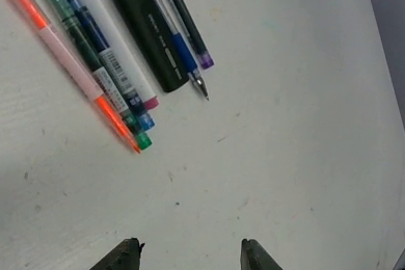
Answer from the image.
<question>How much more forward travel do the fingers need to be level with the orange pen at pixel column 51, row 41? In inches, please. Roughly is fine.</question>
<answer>5 inches.</answer>
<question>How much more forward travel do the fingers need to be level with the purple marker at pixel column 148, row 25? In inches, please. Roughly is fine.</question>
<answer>7 inches.</answer>
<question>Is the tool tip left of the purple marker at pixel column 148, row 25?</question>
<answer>No.</answer>
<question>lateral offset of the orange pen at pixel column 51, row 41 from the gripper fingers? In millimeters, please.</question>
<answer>Left: 87 millimeters.</answer>
